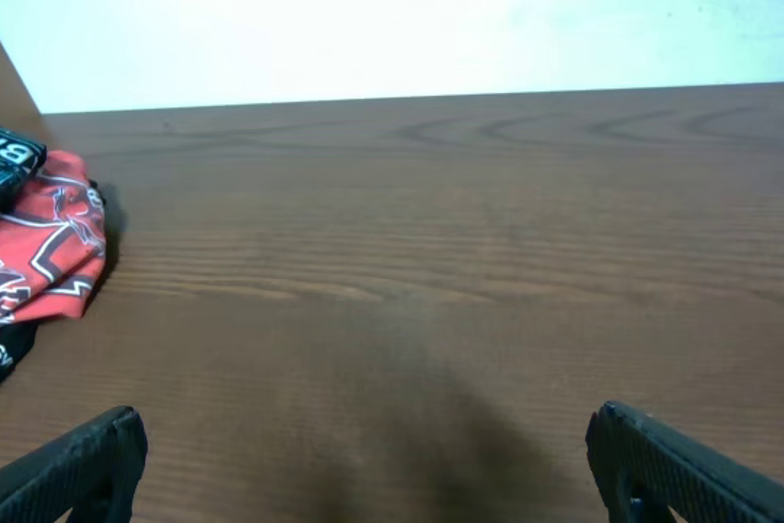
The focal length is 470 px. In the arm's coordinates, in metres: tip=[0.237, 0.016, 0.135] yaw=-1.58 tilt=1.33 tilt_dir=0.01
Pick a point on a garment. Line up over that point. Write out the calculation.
Garment: pixel (18, 278)
Where the gripper would land: below the image
Error right in the image ≈ -0.237 m
Error up in the image ≈ 0.176 m
Image right, in the arm's axes = (cos(yaw), sin(yaw)) = (cos(-1.58), sin(-1.58)) = (-0.009, -1.000)
Image up, in the arm's axes = (-sin(yaw), cos(yaw)) = (1.000, -0.009)
Move = error right × image right + error up × image up = -0.237 × (-0.009, -1.000) + 0.176 × (1.000, -0.009) = (0.178, 0.235) m
New position = tip + move = (0.237, 0.016) + (0.178, 0.235) = (0.415, 0.251) m
Distance to move = √(0.178² + 0.235²) = 0.295 m
Lined up to begin with (within 0.02 m)? 0.295 ≥ 0.02, so no
